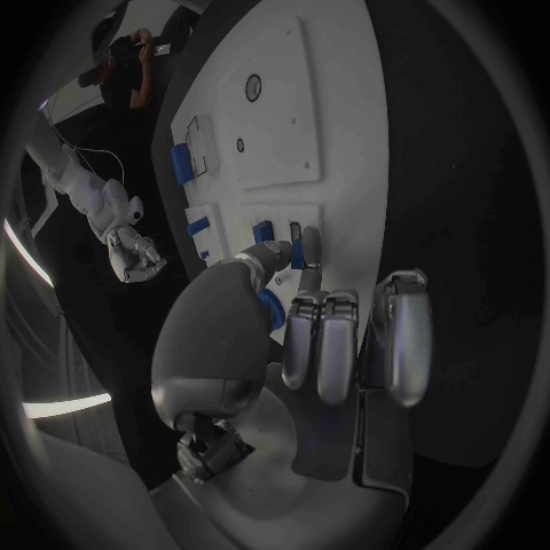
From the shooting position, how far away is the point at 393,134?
7.0 cm

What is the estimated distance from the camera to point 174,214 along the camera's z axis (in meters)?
0.477

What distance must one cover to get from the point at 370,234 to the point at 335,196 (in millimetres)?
36

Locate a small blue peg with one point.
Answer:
(297, 257)

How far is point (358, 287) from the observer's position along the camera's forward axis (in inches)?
5.20

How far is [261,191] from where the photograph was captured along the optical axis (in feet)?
0.538

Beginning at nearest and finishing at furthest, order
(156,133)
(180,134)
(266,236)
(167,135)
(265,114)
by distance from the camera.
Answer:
(265,114)
(266,236)
(180,134)
(167,135)
(156,133)

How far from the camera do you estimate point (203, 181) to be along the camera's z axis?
24.1cm

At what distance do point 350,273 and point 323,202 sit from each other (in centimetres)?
5.5

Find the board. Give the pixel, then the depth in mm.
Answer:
[275,127], 110 mm

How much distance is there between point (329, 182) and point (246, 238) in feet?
0.418

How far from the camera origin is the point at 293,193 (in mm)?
138

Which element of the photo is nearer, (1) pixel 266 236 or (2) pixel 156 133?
(1) pixel 266 236

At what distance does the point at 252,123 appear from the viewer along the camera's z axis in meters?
0.121

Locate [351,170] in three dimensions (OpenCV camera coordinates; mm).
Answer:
(53, -61, 96)

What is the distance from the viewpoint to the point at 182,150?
8.62 inches

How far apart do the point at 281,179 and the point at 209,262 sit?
0.274 m

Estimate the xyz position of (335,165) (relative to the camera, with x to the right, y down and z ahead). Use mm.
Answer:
(43, -66, 102)

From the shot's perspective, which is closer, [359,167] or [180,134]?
[359,167]
